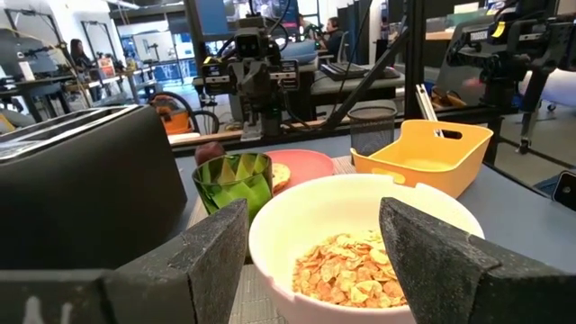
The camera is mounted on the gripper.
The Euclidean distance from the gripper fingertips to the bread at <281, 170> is 41.6 cm.
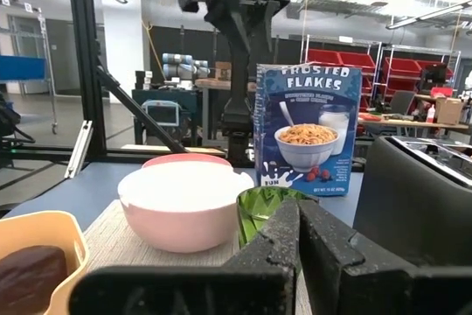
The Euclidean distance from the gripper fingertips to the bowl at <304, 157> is 44.6 cm.
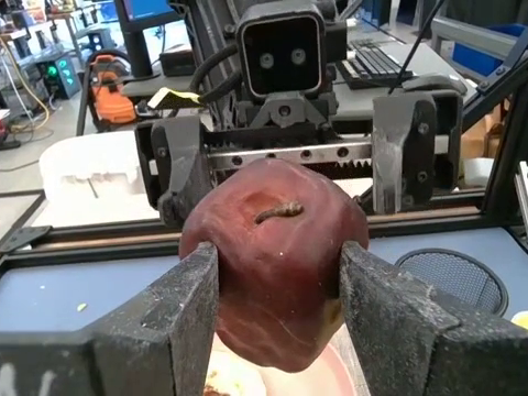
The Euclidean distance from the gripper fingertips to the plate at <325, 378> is 27.6 cm.
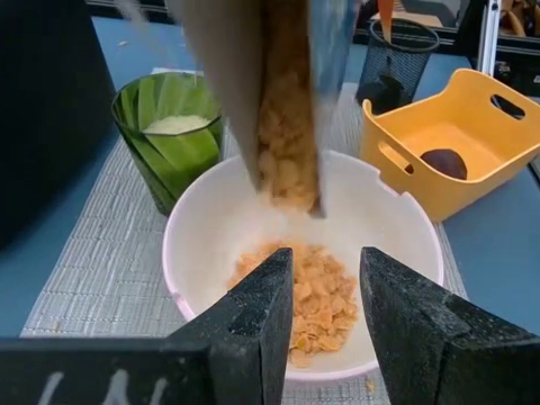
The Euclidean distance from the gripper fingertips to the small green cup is 20.5 cm.
